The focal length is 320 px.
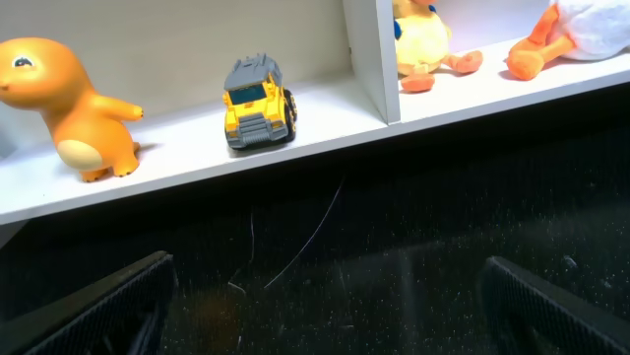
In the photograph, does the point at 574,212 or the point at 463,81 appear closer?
the point at 574,212

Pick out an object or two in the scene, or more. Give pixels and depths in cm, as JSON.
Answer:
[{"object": "yellow toy truck", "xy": [258, 104], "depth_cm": 28.7}, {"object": "orange dinosaur toy", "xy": [68, 104], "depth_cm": 28.5}]

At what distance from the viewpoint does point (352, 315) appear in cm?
24.8

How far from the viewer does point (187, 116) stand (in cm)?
44.0

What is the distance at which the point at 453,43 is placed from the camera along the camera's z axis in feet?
1.341

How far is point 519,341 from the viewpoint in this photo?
0.262 ft

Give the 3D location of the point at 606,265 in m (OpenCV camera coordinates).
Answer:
(0.223, 0.065, 0.237)

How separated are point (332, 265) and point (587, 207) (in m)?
0.236

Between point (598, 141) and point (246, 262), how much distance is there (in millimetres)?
412

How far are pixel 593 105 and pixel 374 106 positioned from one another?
321mm

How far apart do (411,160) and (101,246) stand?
408 millimetres

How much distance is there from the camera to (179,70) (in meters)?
0.442

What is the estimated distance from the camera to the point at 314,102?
0.381 m

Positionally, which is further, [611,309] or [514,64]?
[514,64]

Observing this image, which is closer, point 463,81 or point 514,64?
point 514,64

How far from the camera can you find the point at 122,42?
417 millimetres

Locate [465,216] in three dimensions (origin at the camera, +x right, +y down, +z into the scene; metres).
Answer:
(0.152, 0.037, 0.308)

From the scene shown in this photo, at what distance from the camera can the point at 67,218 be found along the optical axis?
0.477m
